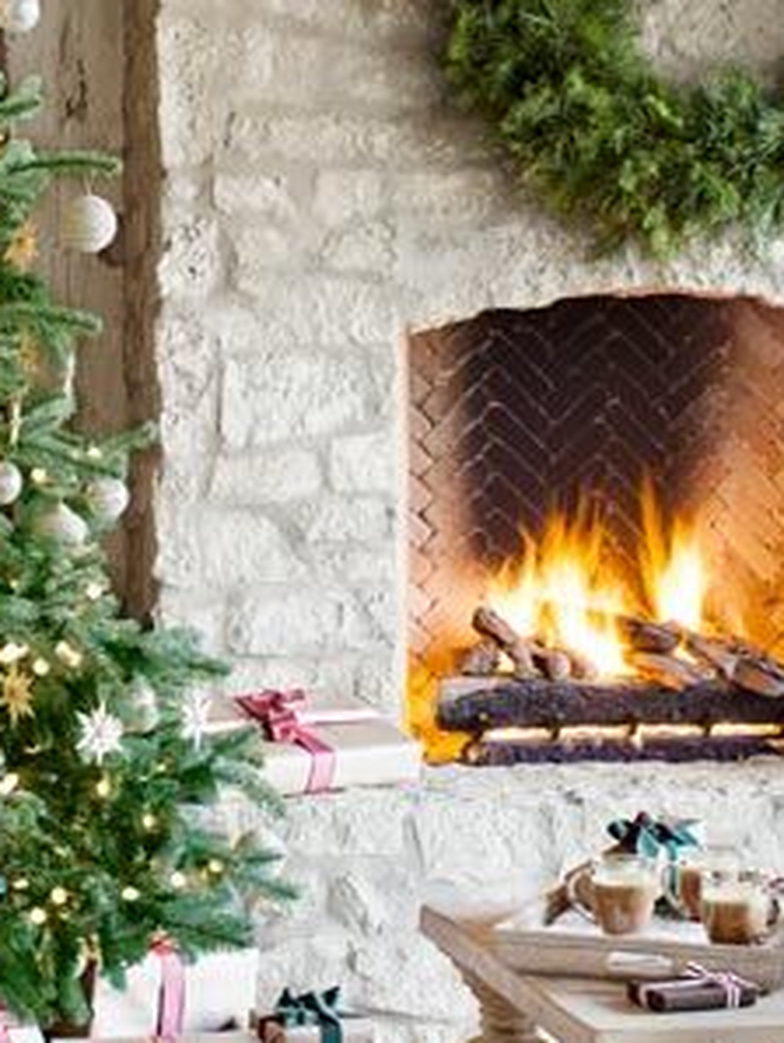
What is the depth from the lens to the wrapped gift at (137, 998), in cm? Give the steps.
Edges: (93, 999), (257, 986)
True size across the view ≈ 25.8 cm
Apparent size = √((257 − 93)² + (999 − 986)²) = 165 px
Focal length ≈ 2940 px
Distance = focal length × true size / apparent size = 2940 × 25.8 / 165 = 459.7 cm
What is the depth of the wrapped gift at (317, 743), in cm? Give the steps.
Edges: (213, 725), (399, 725)
True size across the view ≈ 31.6 cm
Apparent size = 399 − 213 = 186 px
Distance = focal length × true size / apparent size = 2940 × 31.6 / 186 = 499.5 cm
